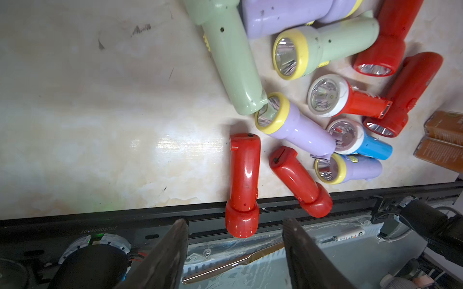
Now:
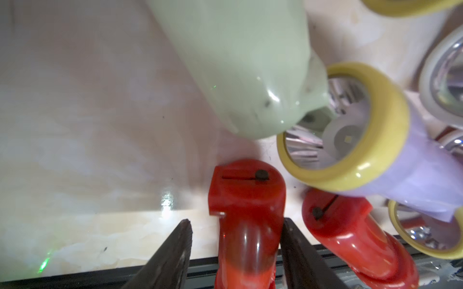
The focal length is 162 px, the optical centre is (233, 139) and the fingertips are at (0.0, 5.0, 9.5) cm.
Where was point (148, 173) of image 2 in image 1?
[199, 138]
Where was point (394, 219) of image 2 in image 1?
[316, 169]
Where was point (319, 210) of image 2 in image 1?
[276, 159]
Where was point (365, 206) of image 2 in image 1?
[295, 153]
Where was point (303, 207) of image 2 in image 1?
[270, 160]
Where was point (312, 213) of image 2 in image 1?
[273, 161]
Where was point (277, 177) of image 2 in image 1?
[256, 135]
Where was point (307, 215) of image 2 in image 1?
[271, 163]
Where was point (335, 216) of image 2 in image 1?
[282, 159]
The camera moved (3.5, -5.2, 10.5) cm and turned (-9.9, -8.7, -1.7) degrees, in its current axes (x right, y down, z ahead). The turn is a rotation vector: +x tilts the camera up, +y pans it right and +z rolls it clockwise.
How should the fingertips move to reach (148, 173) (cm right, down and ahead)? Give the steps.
In image 1: (199, 138)
Lens distortion: small
Without the rotation = (199, 138) rotated by (9.9, 8.7, 1.7) degrees = (224, 109)
Shift in x = 224 - 148 = 76 px
Pixels from centre = 224 - 233 = -9 px
Depth = (focal length · move right - pixels from centre · move ahead) / shift = (162 · 3.5 - (-9) · 10.5) / 76 = (567 - (-94.5)) / 76 = 661.5 / 76 = 8.7 cm
Right of the camera = (x - centre x) · depth / focal length = (148 - 233) · 8.7 / 162 = -4.6 cm
Down from the camera = (y - centre y) · depth / focal length = (173 - 139) · 8.7 / 162 = 1.8 cm
From the fingertips = (right, down, depth) - fingertips = (-4.6, 1.8, 8.7) - (0.0, 5.0, 9.5) = (-4.6, -3.2, -0.8) cm
Between the fingers? no
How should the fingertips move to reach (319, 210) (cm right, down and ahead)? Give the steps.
In image 1: (276, 159)
Lens distortion: small
Without the rotation = (276, 159) rotated by (9.9, 8.7, 1.7) degrees = (303, 133)
Shift in y = 133 - 210 = -77 px
Pixels from centre = 133 - 139 = -6 px
Depth = (focal length · move down - pixels from centre · move ahead) / shift = (162 · (-5.2) - (-6) · 10.5) / (-77) = (-842.4 - (-63)) / (-77) = -779.4 / (-77) = 10.1 cm
Right of the camera ≈ 5.4 cm
Down from the camera ≈ 4.2 cm
From the fingertips = (right, down, depth) - fingertips = (5.4, 4.2, 10.1) - (0.0, 5.0, 9.5) = (5.4, -0.8, 0.6) cm
Between the fingers? no
